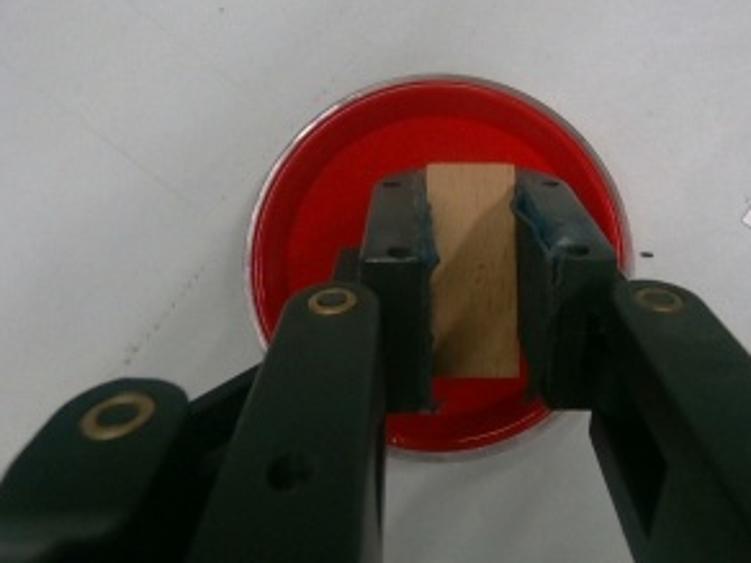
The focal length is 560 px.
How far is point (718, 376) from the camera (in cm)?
6.3
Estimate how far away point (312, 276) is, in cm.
11.5
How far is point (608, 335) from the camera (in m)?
0.080
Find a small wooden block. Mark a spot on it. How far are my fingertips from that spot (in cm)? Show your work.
Where the fingertips would meet: pixel (462, 230), depth ≈ 10.8 cm
Small wooden block: pixel (469, 188), depth ≈ 10.0 cm
Ahead = object depth − fingertip depth = 10.0 − 10.8 = -0.8 cm
Right of the fingertips ≈ 0.1 cm
Down from the fingertips ≈ -0.7 cm
Straight-line distance = √(ahead² + right² + down²) = √((-0.8)² + 0.1² + (-0.7)²) = 1.1 cm
